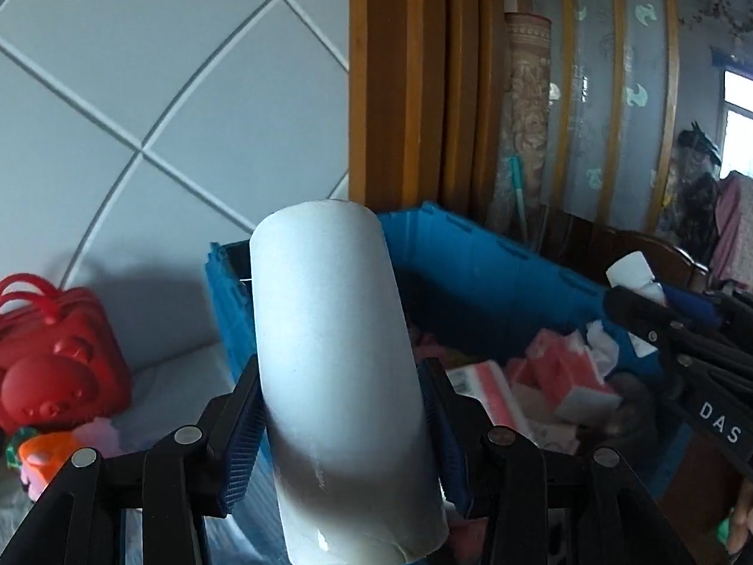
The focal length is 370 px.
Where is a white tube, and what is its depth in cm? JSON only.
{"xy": [354, 470], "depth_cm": 8.0}
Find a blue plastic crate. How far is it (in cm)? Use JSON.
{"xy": [477, 289], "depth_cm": 55.8}
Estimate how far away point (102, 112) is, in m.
0.475
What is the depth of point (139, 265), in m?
0.617
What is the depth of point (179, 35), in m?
0.502
